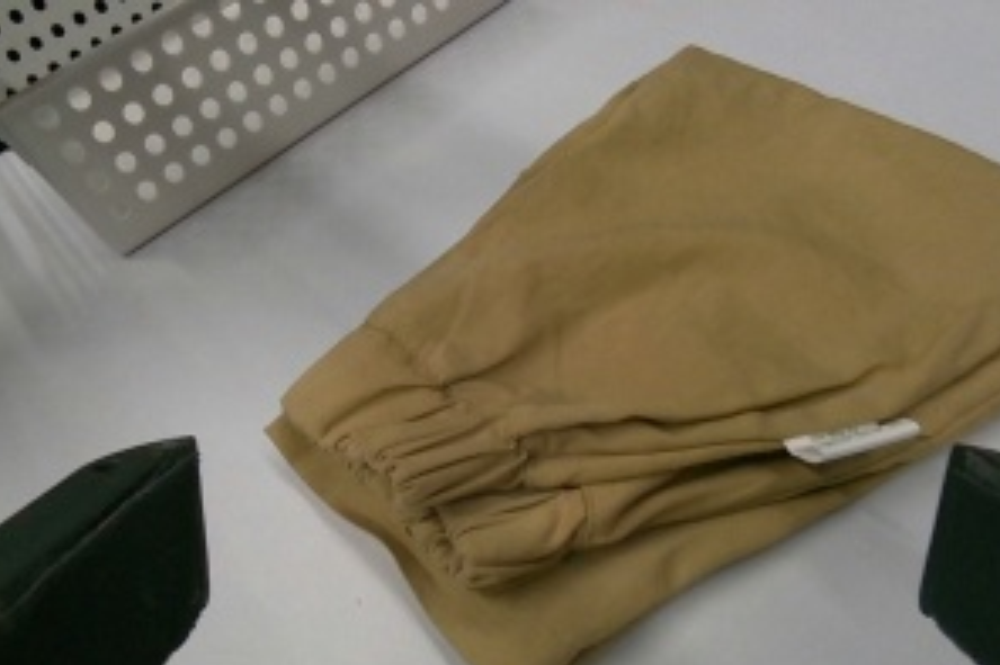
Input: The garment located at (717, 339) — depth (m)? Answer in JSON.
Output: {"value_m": 0.209}
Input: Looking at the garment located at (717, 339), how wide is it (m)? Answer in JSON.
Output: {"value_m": 0.219}
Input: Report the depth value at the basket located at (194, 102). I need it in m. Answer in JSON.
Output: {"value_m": 0.327}
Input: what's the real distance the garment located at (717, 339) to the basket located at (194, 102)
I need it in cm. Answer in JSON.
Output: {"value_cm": 25.7}
